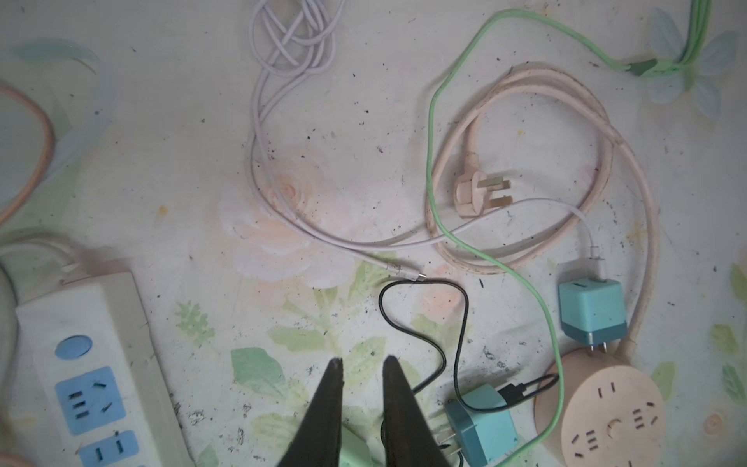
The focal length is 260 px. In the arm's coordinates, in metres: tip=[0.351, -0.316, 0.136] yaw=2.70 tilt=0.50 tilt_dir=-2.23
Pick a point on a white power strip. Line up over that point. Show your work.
White power strip: pixel (84, 325)
Where the gripper would land: (343, 294)
Error right in the image ≈ -0.165 m
Error up in the image ≈ -0.006 m
Image right, in the arm's axes = (cos(yaw), sin(yaw)) = (cos(2.70), sin(2.70)) = (-0.904, 0.427)
Image up, in the arm's axes = (-sin(yaw), cos(yaw)) = (-0.427, -0.904)
Move = error right × image right + error up × image up = -0.165 × (-0.904, 0.427) + (-0.006) × (-0.427, -0.904) = (0.152, -0.065) m
New position = tip + move = (0.351, -0.316) + (0.152, -0.065) = (0.503, -0.381) m
Distance to move = √(0.152² + (-0.065)²) = 0.165 m
Lined up already (within 0.02 m)? 0.165 ≥ 0.02, so no
